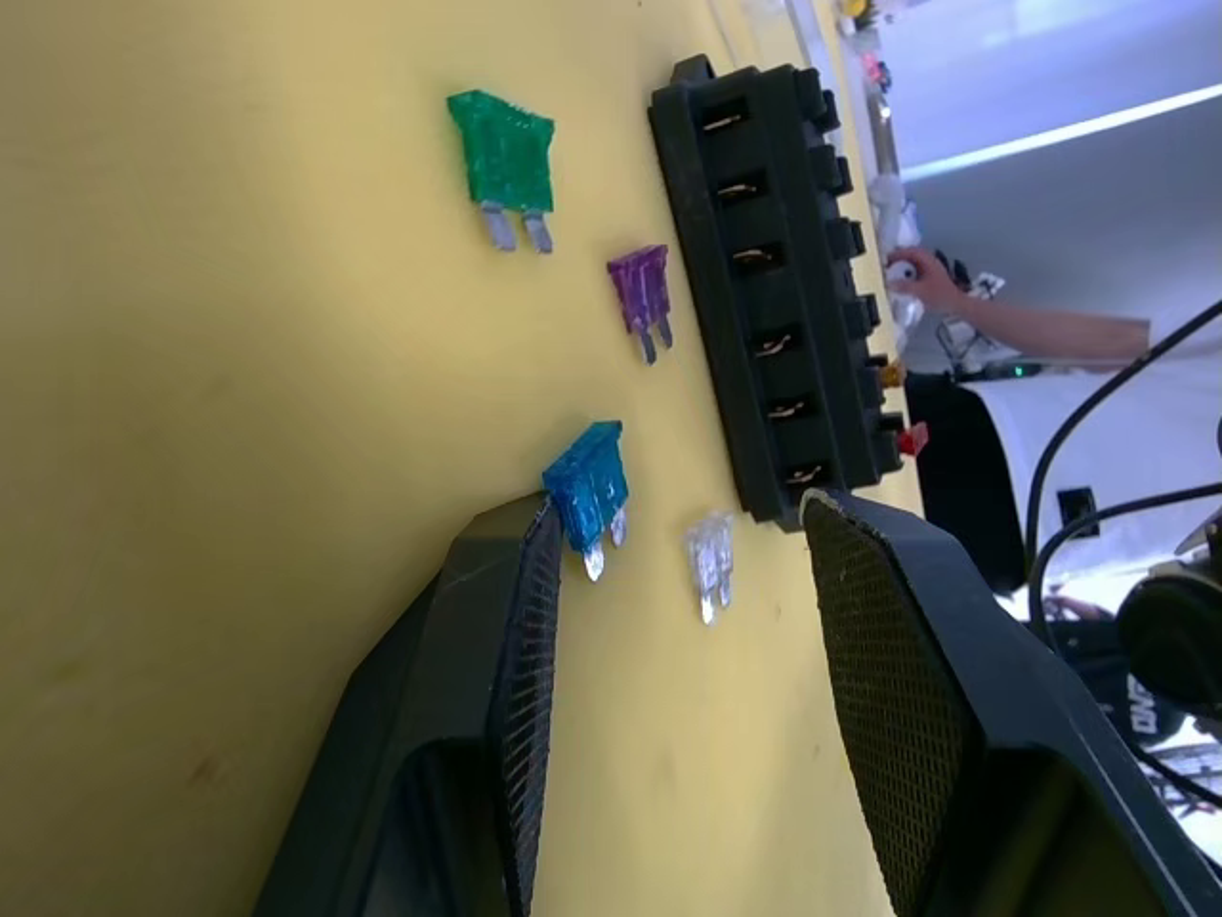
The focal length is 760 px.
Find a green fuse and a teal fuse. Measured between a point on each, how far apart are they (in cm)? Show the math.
Green fuse: at (506, 157), depth: about 10.4 cm
Teal fuse: at (587, 484), depth: about 10.3 cm
Gap across the image: about 4.7 cm
Depth gap = 10.4 - 10.3 = 0.1 cm
Distance = sqrt(gap across the image^2 + depth gap^2) = sqrt(4.7^2 + 0.1^2) = 4.7 cm
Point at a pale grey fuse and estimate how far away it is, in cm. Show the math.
Pixel: (707, 558)
Edges: (709, 516), (709, 625)
Apparent span = 625 - 516 = 109 px
Real span: about 2.3 cm
Depth = focal length * real span / apparent span = 760 * 2.3 / 109 = 16.0 cm
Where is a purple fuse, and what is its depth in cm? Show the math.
Pixel: (640, 291)
Edges: (637, 252), (644, 360)
Apparent span = sqrt((644 - 637)^2 + (360 - 252)^2) = 108 px
Real span: about 2.1 cm
Depth = focal length * real span / apparent span = 760 * 2.1 / 108 = 14.8 cm
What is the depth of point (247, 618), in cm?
6.6
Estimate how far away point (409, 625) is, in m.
0.073
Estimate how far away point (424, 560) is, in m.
0.084
